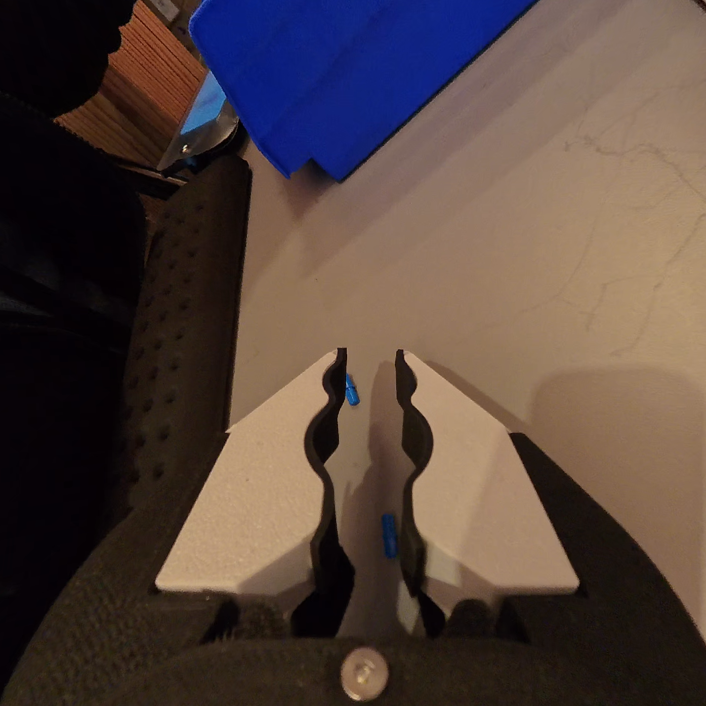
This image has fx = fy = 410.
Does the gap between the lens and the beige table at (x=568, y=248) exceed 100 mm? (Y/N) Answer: Y
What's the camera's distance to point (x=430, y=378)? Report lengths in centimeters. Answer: The distance between the lens and point (x=430, y=378) is 11 cm.
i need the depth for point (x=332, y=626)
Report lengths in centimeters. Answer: Point (x=332, y=626) is at a depth of 15 cm.
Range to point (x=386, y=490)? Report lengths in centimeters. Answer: From where the picture was taken, point (x=386, y=490) is about 16 cm away.
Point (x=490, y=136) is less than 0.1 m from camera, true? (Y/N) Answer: N
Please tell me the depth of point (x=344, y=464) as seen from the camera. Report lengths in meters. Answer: The distance from the camera to point (x=344, y=464) is 0.18 m.
